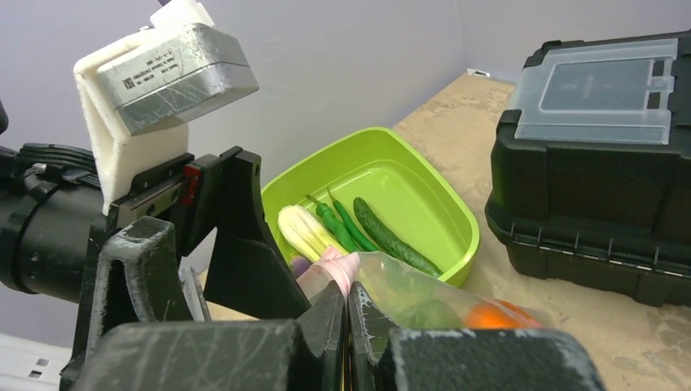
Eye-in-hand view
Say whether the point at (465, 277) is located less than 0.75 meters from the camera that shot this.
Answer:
yes
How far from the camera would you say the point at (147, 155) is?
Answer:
The point at (147, 155) sits about 13.5 centimeters away.
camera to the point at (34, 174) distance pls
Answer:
Around 15.6 centimeters.
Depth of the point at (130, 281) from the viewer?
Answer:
10.1 centimeters.
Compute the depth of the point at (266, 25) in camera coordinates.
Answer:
The point at (266, 25) sits about 56.5 centimeters away.
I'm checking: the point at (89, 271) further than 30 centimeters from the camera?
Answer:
no
